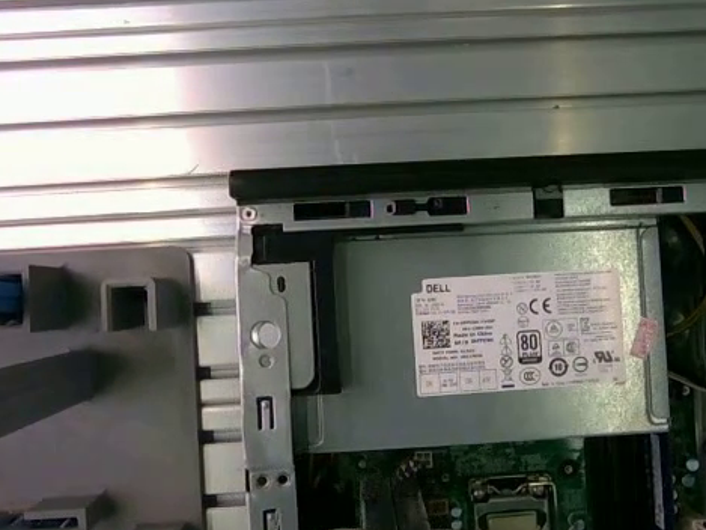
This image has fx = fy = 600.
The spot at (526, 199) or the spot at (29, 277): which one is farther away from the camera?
the spot at (29, 277)
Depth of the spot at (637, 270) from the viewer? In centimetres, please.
roughly 21.8 centimeters
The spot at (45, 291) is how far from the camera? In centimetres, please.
roughly 34.2 centimeters
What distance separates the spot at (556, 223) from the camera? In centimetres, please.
roughly 21.5 centimeters
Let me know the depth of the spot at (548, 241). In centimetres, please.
roughly 21.7 centimeters
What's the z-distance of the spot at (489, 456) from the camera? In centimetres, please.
roughly 35.4 centimeters
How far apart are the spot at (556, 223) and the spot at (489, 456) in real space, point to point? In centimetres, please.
roughly 19.1 centimeters
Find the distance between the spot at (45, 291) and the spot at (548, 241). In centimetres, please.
roughly 27.9 centimeters
